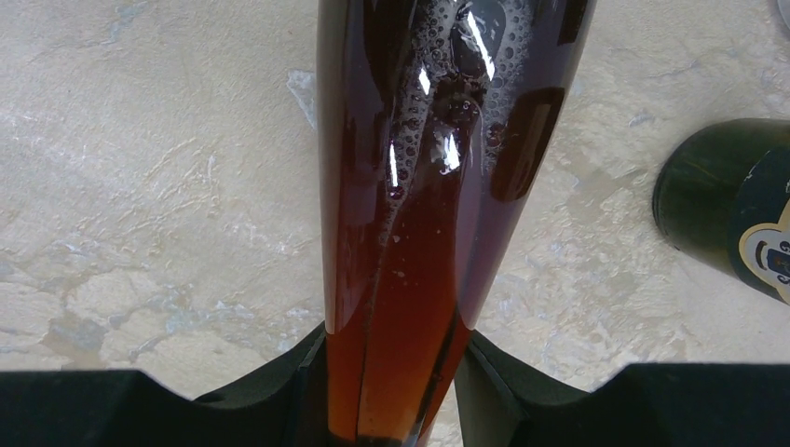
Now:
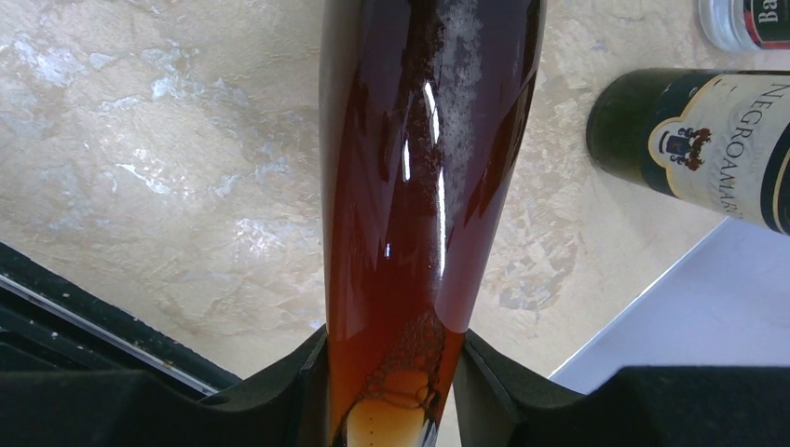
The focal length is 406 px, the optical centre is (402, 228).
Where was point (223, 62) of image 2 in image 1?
[216, 287]
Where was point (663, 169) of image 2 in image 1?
[773, 288]
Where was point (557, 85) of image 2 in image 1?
[595, 181]
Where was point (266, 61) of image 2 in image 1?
[256, 272]
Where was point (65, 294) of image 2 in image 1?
out of view
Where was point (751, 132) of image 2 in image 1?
out of view
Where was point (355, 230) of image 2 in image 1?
moved
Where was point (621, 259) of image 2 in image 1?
[758, 338]
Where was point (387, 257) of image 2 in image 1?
moved
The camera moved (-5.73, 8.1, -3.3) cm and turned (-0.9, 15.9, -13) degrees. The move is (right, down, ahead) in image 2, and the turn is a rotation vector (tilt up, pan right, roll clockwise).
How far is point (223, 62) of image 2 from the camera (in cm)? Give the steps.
Same point in image 1: (216, 287)
Lens distortion: small
With the camera's turn undone = (216, 287) rotated by (0.9, -15.9, 13) degrees = (46, 225)
Disparity in x = 46 - 223 = -177 px
Pixels from centre = 46 - 402 = -356 px
Depth = (focal length * move right - pixels from centre * move ahead) / disparity = (406 * (-5.73) - (-356) * (-3.3)) / (-177) = (-2326.38 - 1174.8) / (-177) = -3501.18 / (-177) = 19.8 cm
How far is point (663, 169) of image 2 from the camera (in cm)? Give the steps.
Same point in image 1: (773, 288)
Lens distortion: small
With the camera's turn undone = (773, 288) rotated by (0.9, -15.9, 13) degrees = (588, 328)
Disparity in y = 328 - 169 = 159 px
Pixels from centre = 328 - 228 = 100 px
Depth = (focal length * move down - pixels from centre * move ahead) / disparity = (406 * 8.1 - 100 * (-3.3)) / 159 = (3288.6 - (-330)) / 159 = 3618.6 / 159 = 22.8 cm
